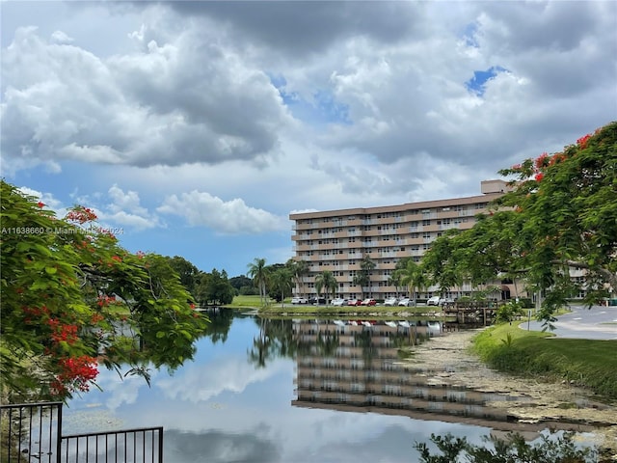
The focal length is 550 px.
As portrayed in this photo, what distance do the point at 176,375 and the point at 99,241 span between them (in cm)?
2389

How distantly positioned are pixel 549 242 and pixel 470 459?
347 inches

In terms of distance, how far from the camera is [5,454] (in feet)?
39.1

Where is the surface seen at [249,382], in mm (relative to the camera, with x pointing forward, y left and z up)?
(29812, 3242, -8250)

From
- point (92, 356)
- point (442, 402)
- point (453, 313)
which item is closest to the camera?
point (92, 356)

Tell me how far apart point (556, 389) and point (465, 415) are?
5.24 meters

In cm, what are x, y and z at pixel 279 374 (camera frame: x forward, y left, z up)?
(3180, 171, -835)

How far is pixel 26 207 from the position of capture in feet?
26.2

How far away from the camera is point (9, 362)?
8156mm

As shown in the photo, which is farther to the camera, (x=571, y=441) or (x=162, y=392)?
(x=162, y=392)

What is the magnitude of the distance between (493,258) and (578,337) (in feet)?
37.0

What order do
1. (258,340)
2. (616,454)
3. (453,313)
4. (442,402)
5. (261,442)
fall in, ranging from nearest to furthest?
(616,454)
(261,442)
(442,402)
(258,340)
(453,313)

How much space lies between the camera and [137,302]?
936 centimetres

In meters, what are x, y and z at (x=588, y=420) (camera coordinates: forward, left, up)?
(17.59, -9.04, -6.08)

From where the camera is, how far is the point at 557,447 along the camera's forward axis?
15.2 meters

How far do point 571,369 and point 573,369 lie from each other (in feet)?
0.38

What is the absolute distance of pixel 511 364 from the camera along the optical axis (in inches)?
1130

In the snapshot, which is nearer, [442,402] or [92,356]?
[92,356]

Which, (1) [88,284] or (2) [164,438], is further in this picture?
(2) [164,438]

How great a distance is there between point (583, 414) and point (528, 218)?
6919 millimetres

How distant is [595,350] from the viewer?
25.1 metres

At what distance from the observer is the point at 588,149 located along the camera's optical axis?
1998cm

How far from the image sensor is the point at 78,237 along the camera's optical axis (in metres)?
9.38
